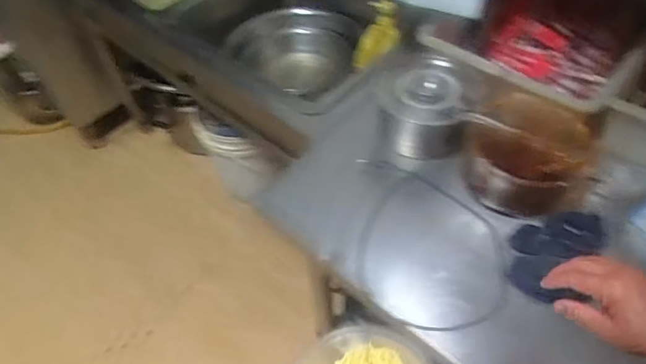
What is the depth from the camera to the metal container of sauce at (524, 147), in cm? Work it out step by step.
Edges: (464, 152), (598, 152)
Actual span parallel to the image plane ≈ 20.8 cm
Span in pixels = 598 − 464 = 134 px
Focal length ≈ 470 px
Distance = focal length × actual span ÷ span in pixels = 470 × 20.8 ÷ 134 = 73.0 cm
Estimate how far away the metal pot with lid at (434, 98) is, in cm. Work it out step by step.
Edges: (427, 51), (427, 159)
Actual span parallel to the image plane ≈ 18.6 cm
Span in pixels = 159 − 51 = 108 px
Distance = focal length × actual span ÷ span in pixels = 470 × 18.6 ÷ 108 = 80.9 cm
